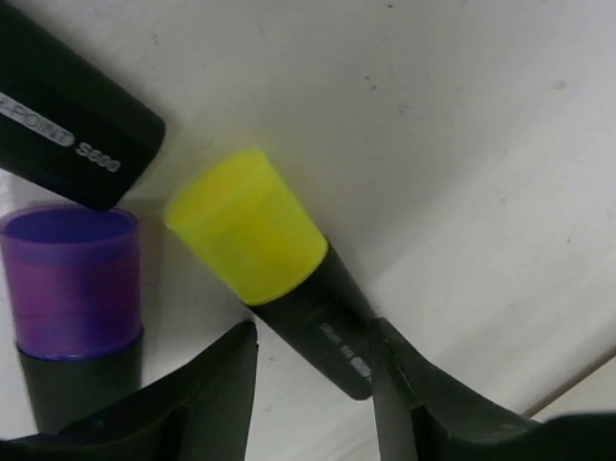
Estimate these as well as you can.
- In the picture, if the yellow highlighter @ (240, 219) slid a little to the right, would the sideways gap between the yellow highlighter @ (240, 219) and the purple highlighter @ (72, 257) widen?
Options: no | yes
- yes
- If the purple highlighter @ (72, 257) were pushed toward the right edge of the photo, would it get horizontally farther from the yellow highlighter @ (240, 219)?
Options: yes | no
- no
